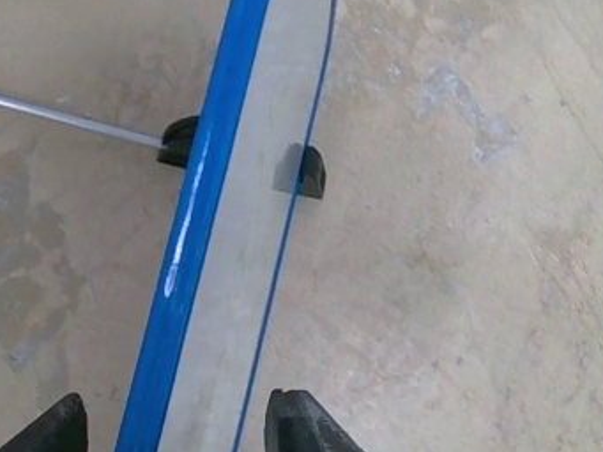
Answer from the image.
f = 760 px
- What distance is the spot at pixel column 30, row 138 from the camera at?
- approximately 31.4 cm
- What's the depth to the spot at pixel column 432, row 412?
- approximately 35.3 cm
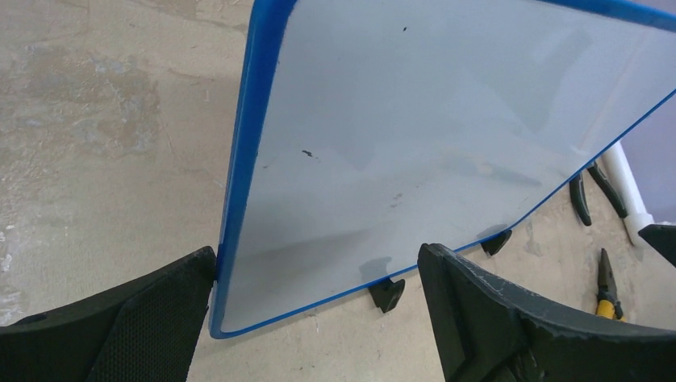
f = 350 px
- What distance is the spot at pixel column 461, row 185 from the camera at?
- approximately 19.2 cm
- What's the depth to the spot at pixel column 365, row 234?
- approximately 18.1 cm
